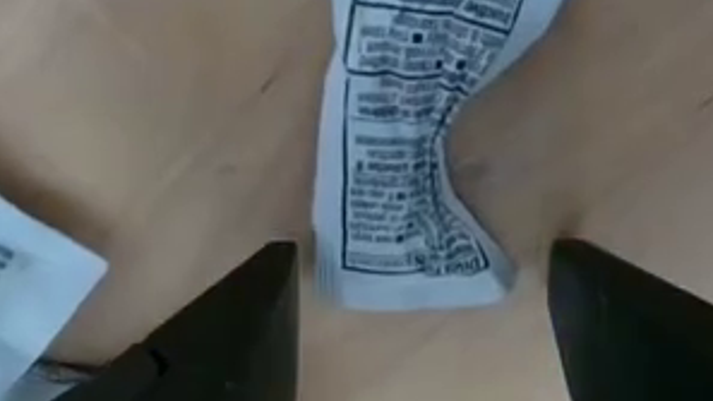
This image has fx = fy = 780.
Input: Give me the depth of the point at 308,13. (Unit: mm)
Output: 91 millimetres.
Input: Am I right that the point at 138,294 is closer to the camera than the point at 678,346, or not? Answer yes or no.
Output: No.
Input: What distance is the point at 46,97 from the camera at, in mm?
Output: 100 millimetres.
Input: How distant is the point at 46,97 from the point at 678,346, in mm?
Output: 80 millimetres.
Input: What's the distance to the point at 704,15 from the camera position, in mm?
Output: 88 millimetres.
Input: Could you tell me how far apart the point at 138,294 and the point at 704,15 really are, in mm?
Output: 85 millimetres.
Input: Give an estimate of the distance between the point at 49,142 and the point at 308,13. (Unit: mm)
Output: 40 millimetres.
